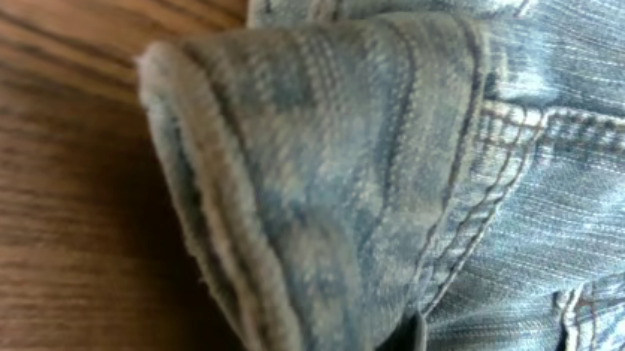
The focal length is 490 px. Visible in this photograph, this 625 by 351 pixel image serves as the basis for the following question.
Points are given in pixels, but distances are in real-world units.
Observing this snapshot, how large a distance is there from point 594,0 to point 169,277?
0.331 ft

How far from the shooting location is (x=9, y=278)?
0.072m

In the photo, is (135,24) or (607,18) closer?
(135,24)

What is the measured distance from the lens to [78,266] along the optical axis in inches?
2.97

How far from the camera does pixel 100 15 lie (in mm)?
66

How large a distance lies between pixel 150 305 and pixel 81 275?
1.2 cm

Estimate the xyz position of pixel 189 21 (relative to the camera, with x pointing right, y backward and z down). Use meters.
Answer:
(-0.017, -0.071, -0.022)

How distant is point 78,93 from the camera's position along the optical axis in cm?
6.8

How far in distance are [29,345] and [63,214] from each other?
0.073ft

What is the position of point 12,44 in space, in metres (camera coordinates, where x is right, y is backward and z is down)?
(-0.037, -0.063, -0.016)

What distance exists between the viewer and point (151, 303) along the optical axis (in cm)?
8.3

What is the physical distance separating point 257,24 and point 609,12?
7.9cm

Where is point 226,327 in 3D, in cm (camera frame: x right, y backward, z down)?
(-1.6, -9.1, 2.9)

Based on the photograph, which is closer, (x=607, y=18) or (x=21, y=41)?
(x=21, y=41)

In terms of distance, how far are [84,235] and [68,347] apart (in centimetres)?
2.0

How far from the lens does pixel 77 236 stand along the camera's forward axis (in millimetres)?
74

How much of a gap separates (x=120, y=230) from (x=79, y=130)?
0.054 ft

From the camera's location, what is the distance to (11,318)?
7.4cm

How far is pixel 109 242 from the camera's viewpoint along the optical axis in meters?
0.076

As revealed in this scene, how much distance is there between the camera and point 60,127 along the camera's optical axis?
68 mm
